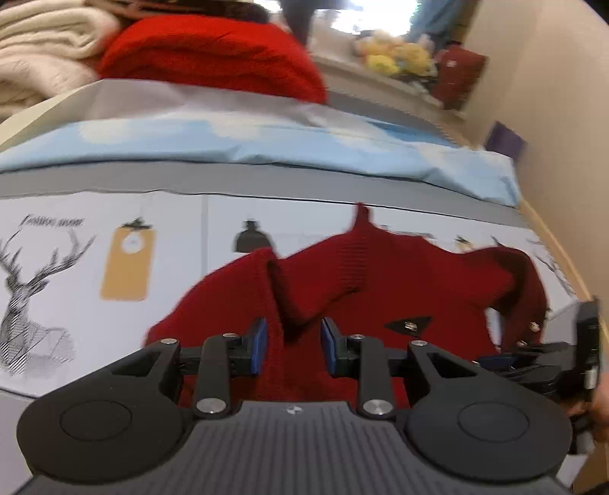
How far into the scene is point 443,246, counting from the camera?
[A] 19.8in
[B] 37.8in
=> [A]
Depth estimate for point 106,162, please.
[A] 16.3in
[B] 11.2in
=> [A]
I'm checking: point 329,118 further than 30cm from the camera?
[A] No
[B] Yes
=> [B]
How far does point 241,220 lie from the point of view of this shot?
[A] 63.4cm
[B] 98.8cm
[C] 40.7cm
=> [C]
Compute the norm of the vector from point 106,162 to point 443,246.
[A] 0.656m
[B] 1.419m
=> [A]
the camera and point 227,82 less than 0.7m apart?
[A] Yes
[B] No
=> [A]
